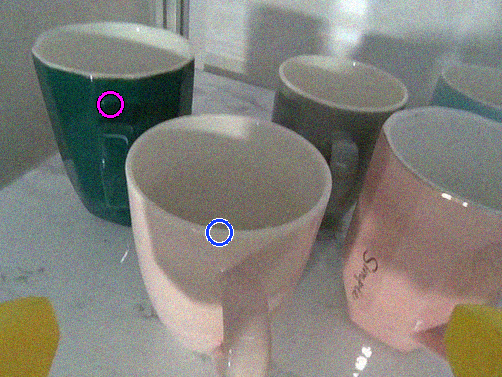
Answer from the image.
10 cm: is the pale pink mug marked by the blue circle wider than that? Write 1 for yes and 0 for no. 0
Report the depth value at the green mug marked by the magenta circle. 19.1 cm
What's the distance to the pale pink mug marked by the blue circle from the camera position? 12.5 cm
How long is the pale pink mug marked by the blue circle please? 10.7 cm
